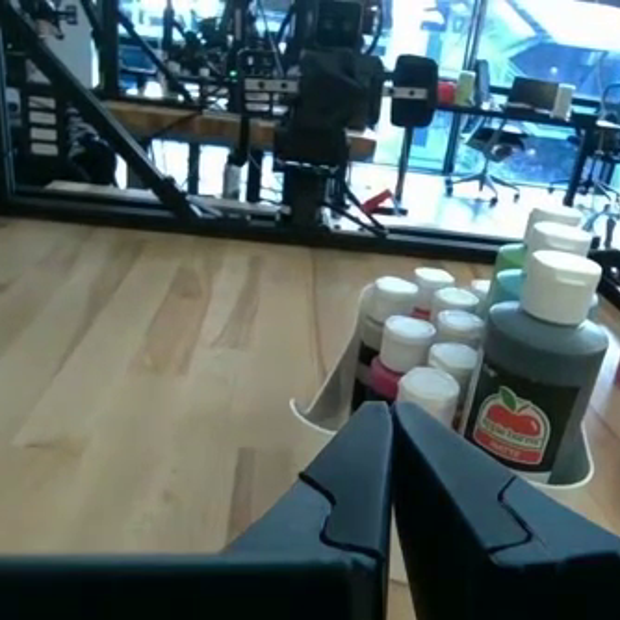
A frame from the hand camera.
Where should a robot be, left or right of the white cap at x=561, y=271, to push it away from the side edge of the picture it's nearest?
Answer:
Right.
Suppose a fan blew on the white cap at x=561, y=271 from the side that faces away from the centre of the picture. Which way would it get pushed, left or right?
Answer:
Left.
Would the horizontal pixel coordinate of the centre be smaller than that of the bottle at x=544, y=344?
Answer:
Yes.
